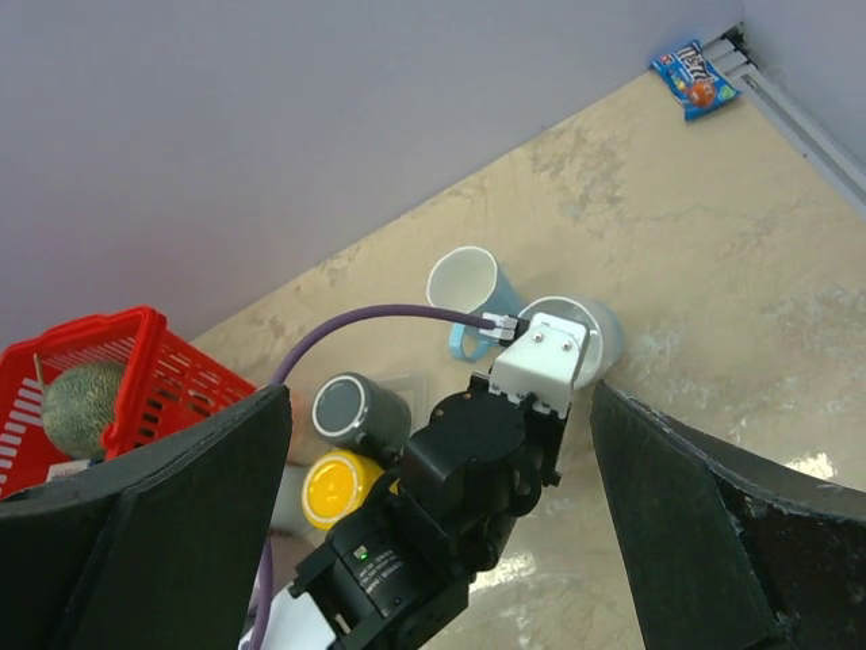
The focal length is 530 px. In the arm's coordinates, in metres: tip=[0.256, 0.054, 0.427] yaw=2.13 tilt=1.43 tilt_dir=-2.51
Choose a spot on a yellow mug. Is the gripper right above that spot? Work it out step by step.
Yellow mug: at (338, 484)
Where the gripper would land: (675, 565)
Offset right in the image ≈ -0.299 m
Offset up in the image ≈ 0.087 m
Image right, in the arm's axes = (cos(yaw), sin(yaw)) = (cos(2.13), sin(2.13)) = (-0.531, 0.848)
Image up, in the arm's axes = (-sin(yaw), cos(yaw)) = (-0.848, -0.531)
Move = offset right · image right + offset up · image up = -0.299 · (-0.531, 0.848) + 0.087 · (-0.848, -0.531) = (0.085, -0.300) m
Target = tip + move = (0.256, 0.054) + (0.085, -0.300) = (0.341, -0.246) m
Length of the move = √(0.085² + (-0.300)²) = 0.312 m
Lined up (within 0.02 m)? 0.312 ≥ 0.02, so no
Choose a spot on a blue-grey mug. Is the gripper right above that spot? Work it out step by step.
Blue-grey mug: at (467, 283)
Where the gripper would land: (675, 565)
Offset right in the image ≈ -0.141 m
Offset up in the image ≈ 0.283 m
Image right, in the arm's axes = (cos(yaw), sin(yaw)) = (cos(2.13), sin(2.13)) = (-0.531, 0.848)
Image up, in the arm's axes = (-sin(yaw), cos(yaw)) = (-0.848, -0.531)
Move = offset right · image right + offset up · image up = -0.141 · (-0.531, 0.848) + 0.283 · (-0.848, -0.531) = (-0.165, -0.270) m
Target = tip + move = (0.256, 0.054) + (-0.165, -0.270) = (0.091, -0.216) m
Length of the move = √((-0.165)² + (-0.270)²) = 0.316 m
Lined up (within 0.02 m)? 0.316 ≥ 0.02, so no
